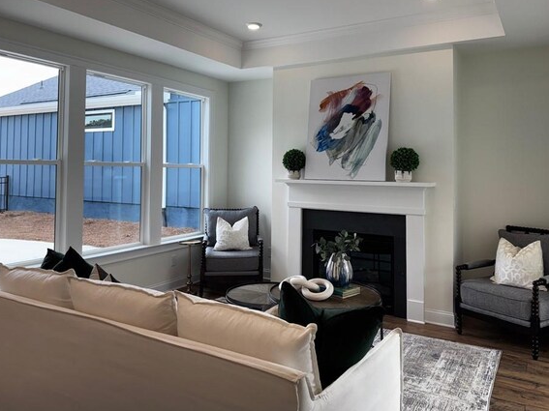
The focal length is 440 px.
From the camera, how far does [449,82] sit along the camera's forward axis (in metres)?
4.09

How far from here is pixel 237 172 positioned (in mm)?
6009

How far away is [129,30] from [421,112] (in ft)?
9.16

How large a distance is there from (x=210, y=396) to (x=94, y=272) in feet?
4.18

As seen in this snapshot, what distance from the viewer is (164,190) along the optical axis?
5263 millimetres

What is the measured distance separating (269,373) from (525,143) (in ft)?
12.6

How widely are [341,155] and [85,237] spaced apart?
271cm

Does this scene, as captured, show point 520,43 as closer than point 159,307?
No

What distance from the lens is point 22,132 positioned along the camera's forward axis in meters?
3.80

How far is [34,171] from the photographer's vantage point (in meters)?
3.89

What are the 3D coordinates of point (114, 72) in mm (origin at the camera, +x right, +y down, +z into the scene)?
(-1620, -1355, 4432)

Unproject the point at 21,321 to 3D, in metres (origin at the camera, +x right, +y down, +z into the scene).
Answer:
(-1.22, 0.56, 2.13)

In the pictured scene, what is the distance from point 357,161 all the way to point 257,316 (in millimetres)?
3100

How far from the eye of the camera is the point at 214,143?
229 inches

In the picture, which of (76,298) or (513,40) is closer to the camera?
(76,298)

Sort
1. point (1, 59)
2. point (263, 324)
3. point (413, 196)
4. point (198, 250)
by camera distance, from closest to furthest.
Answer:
point (263, 324), point (1, 59), point (413, 196), point (198, 250)

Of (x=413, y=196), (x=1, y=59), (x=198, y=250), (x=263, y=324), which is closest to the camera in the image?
(x=263, y=324)

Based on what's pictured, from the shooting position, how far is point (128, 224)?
4864mm

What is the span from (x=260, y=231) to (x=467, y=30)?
10.8ft

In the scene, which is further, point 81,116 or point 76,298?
point 81,116

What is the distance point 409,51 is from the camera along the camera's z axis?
4254 mm

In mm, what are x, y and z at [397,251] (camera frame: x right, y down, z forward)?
(1213, 458, 4369)

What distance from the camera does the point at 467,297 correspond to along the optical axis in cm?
378
